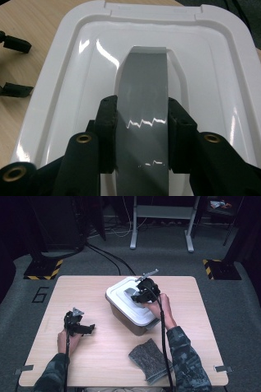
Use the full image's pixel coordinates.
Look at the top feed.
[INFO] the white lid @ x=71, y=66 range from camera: 5.5 inches.
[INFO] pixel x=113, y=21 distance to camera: 6.6 inches.
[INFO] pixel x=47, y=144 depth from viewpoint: 3.9 inches.
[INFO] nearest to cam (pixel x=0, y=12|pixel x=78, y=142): Pixel x=78, y=142.
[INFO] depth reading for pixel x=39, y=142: 3.8 inches.
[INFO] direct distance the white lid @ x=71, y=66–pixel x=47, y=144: 2.6 inches.
